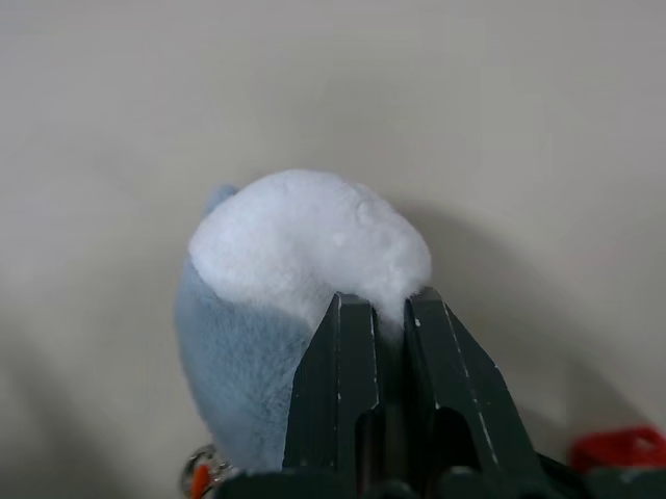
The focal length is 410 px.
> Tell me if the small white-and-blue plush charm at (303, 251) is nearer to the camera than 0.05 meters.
No
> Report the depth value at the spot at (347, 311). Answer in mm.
Looks like 78 millimeters.
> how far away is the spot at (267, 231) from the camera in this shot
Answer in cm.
I'd estimate 9.9 centimeters.
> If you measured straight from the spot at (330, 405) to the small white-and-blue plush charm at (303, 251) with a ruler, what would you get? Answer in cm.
4.1 centimeters
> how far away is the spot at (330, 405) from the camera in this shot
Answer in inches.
The spot at (330, 405) sits about 2.4 inches away.
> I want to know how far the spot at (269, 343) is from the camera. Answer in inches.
Somewhere near 3.8 inches.
